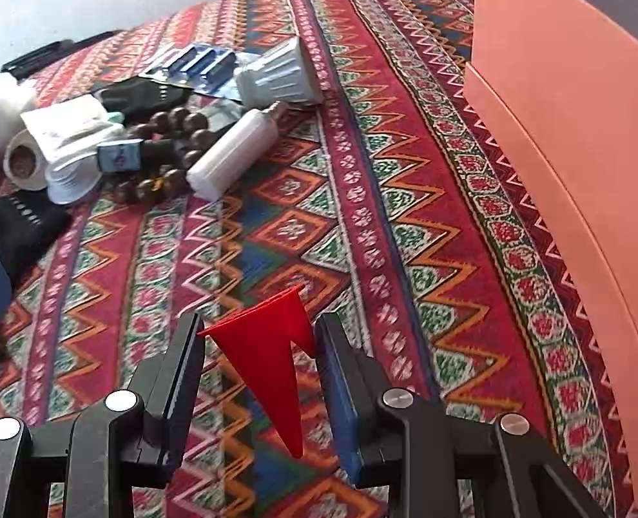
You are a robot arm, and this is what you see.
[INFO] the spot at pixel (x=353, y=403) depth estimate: 78 millimetres.
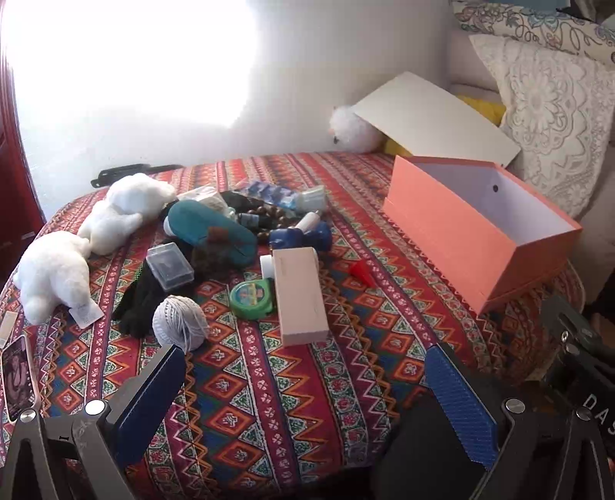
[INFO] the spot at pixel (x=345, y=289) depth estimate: 340 millimetres.
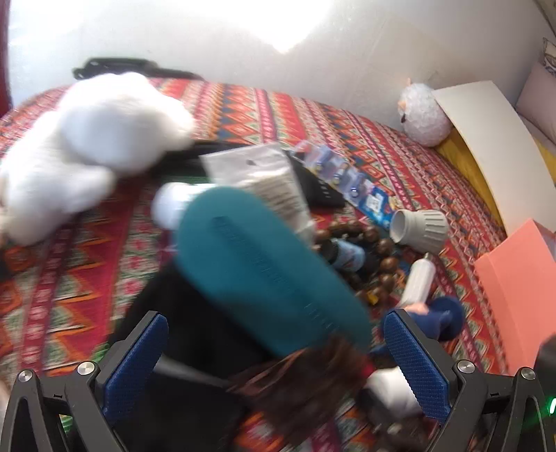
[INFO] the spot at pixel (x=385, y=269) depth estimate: 202 millimetres.
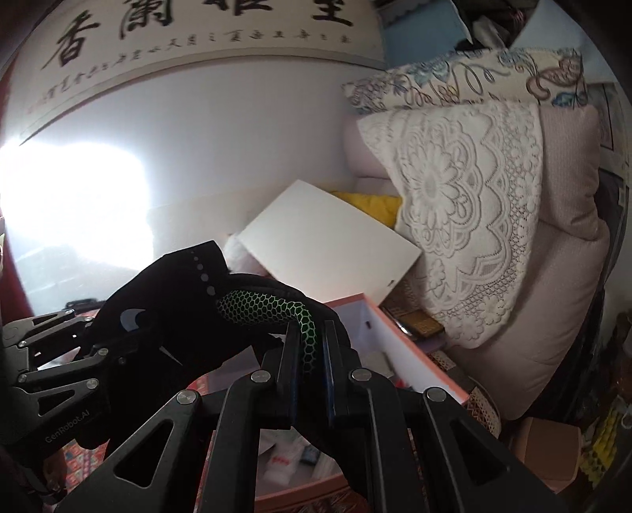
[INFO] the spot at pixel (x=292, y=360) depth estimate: 83 millimetres.
